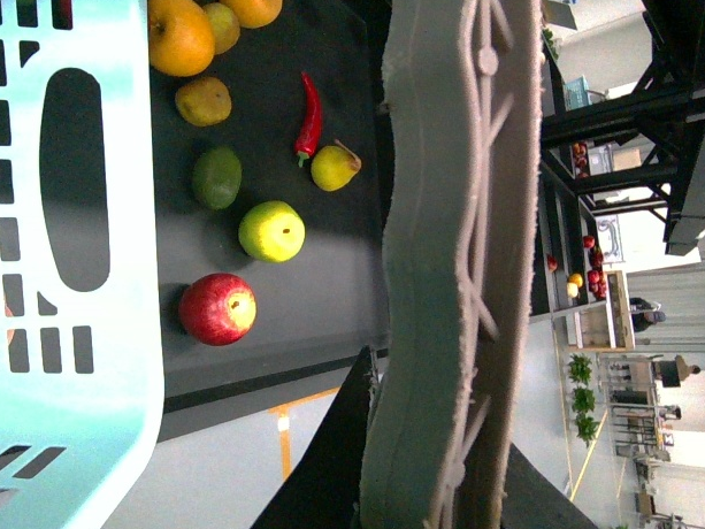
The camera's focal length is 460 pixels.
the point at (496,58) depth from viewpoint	66 mm
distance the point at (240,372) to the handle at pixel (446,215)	536 mm
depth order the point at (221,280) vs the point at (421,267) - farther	the point at (221,280)
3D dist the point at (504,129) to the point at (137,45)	199 mm
